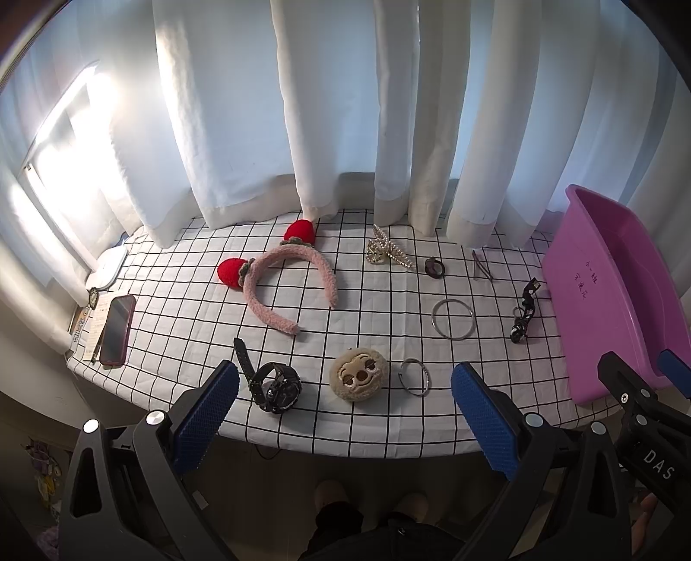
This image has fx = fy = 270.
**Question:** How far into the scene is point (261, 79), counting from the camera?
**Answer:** 29.9cm

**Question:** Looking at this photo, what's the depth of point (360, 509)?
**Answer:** 77.5cm

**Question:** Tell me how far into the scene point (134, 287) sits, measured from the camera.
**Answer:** 45.7cm

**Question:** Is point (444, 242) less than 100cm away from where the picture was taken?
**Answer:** yes

